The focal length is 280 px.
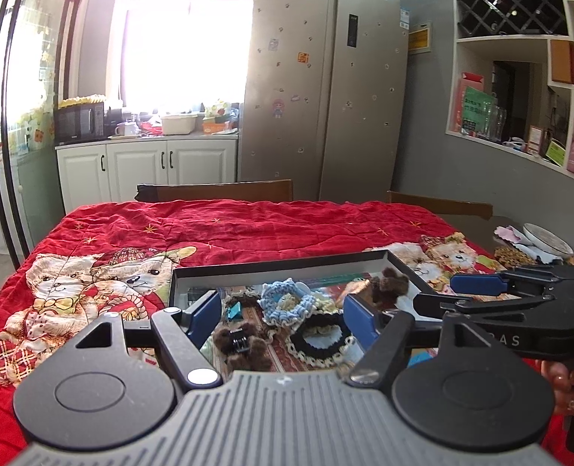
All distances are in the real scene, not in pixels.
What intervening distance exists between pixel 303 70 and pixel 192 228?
1.138 metres

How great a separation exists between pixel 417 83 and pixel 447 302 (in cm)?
163.3

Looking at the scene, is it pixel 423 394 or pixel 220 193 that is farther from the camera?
pixel 220 193

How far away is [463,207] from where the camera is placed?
853mm

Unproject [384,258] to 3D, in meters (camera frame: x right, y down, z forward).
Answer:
(0.154, 0.040, 0.421)

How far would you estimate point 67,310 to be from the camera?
0.878 ft

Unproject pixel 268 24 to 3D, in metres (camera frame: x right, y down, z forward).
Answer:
(-0.090, -1.038, 1.104)

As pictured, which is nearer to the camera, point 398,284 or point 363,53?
point 398,284

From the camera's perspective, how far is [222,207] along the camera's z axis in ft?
1.943

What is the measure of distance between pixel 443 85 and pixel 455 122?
0.234m

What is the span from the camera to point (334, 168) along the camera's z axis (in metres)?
1.505

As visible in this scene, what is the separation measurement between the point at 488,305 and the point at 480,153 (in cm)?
120.9

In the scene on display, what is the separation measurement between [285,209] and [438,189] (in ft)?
3.482

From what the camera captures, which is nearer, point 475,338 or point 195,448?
point 195,448

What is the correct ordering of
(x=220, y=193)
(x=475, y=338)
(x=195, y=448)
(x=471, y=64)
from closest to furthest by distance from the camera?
(x=195, y=448) < (x=475, y=338) < (x=220, y=193) < (x=471, y=64)

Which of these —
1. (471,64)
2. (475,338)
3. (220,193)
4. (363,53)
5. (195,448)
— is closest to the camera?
(195,448)

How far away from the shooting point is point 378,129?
1455mm

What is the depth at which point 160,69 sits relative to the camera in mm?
1762

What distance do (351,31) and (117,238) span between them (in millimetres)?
1474

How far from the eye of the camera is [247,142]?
136.4 cm

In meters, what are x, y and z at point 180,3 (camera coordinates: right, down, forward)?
(-0.842, -1.817, 1.524)

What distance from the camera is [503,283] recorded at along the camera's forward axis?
0.175 m

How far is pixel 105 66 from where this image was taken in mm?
1550
